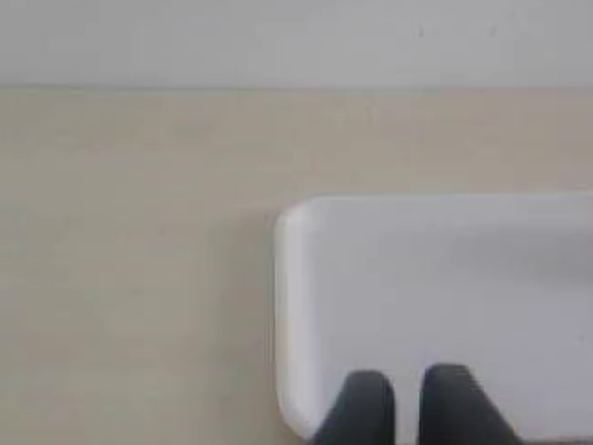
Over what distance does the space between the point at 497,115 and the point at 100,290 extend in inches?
12.58

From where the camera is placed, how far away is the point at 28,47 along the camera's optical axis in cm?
67.8

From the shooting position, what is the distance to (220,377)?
40.8 centimetres

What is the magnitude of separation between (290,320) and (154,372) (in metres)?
0.067

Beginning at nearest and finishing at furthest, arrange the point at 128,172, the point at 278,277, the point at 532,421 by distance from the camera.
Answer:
the point at 532,421, the point at 278,277, the point at 128,172

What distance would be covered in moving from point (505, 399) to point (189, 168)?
0.272 meters

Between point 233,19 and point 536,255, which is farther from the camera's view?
point 233,19

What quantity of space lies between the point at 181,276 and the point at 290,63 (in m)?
0.254

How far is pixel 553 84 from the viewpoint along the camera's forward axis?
0.683 metres

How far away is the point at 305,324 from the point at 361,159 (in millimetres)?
179

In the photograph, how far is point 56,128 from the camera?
2.078 ft

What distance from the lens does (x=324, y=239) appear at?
19.71 inches

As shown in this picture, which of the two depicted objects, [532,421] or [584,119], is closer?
[532,421]

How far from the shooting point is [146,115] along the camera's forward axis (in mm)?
650

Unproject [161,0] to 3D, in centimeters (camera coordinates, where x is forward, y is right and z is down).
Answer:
(65.6, -9.3, -15.5)

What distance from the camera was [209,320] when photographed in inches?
17.54

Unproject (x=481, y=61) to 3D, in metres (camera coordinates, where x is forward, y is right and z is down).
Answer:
(0.675, 0.139, -0.121)

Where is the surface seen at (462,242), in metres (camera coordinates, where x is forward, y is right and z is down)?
(0.495, 0.092, 0.011)

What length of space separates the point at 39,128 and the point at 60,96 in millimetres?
54

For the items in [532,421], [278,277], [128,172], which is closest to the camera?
[532,421]

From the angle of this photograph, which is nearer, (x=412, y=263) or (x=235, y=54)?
(x=412, y=263)

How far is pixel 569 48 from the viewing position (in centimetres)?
66.7

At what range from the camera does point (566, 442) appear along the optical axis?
0.367m
